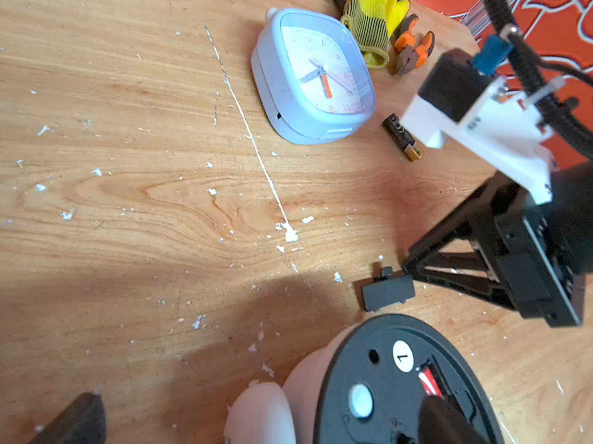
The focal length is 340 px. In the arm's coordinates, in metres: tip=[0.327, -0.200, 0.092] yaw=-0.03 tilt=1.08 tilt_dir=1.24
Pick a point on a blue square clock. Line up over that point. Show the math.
Blue square clock: at (311, 75)
Where the gripper would land: (190, 420)
Gap right in the image ≈ 0.053 m
Gap up in the image ≈ 0.208 m
Image right, in the arm's axes = (cos(yaw), sin(yaw)) = (cos(-0.03), sin(-0.03)) = (1.000, -0.030)
Image up, in the arm's axes = (-sin(yaw), cos(yaw)) = (0.030, 1.000)
Move = gap right × image right + gap up × image up = 0.053 × (1.000, -0.030) + 0.208 × (0.030, 1.000) = (0.059, 0.206) m
Goal = tip + move = (0.327, -0.200) + (0.059, 0.206) = (0.386, 0.006) m
Length of the move = √(0.059² + 0.206²) = 0.214 m
Lined up before moving (within 0.02 m)? 0.214 ≥ 0.02, so no
